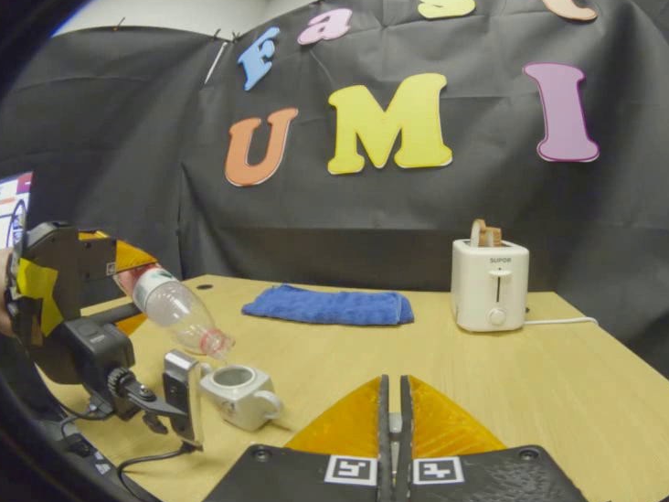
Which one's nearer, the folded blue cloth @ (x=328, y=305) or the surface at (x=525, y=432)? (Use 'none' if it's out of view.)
the surface at (x=525, y=432)

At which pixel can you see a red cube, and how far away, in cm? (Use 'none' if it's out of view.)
none

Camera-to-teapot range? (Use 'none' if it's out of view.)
22.5 cm

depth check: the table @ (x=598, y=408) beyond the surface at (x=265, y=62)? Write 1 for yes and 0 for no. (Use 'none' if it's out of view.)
0

